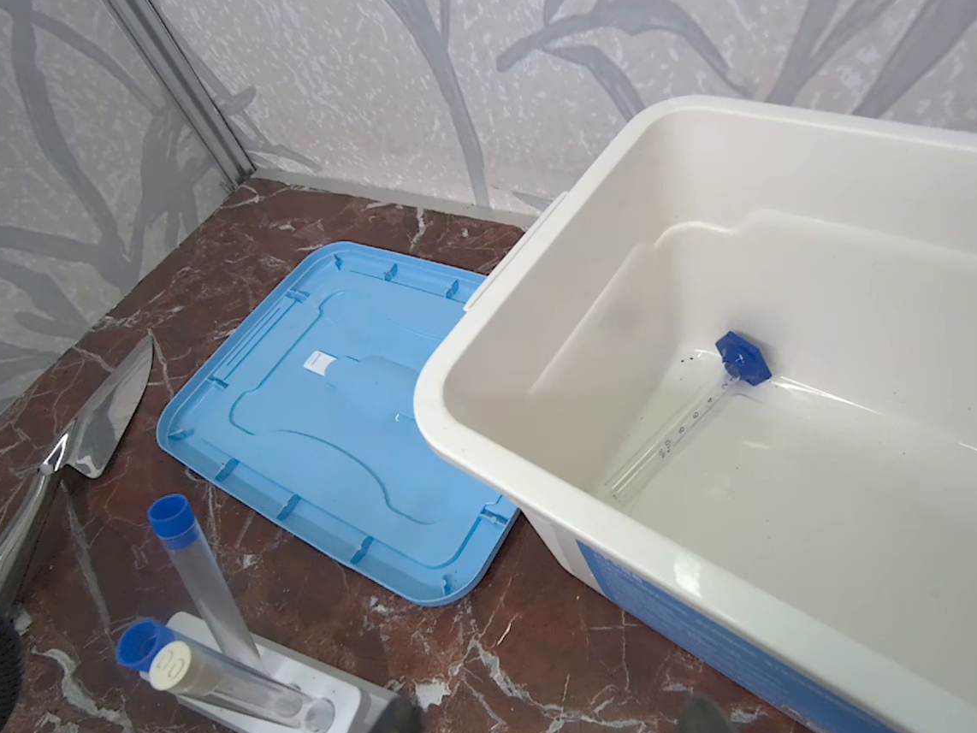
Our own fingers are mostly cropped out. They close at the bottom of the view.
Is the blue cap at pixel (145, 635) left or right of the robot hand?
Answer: left
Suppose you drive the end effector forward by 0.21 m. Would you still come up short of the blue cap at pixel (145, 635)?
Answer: no
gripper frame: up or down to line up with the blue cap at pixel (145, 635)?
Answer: down
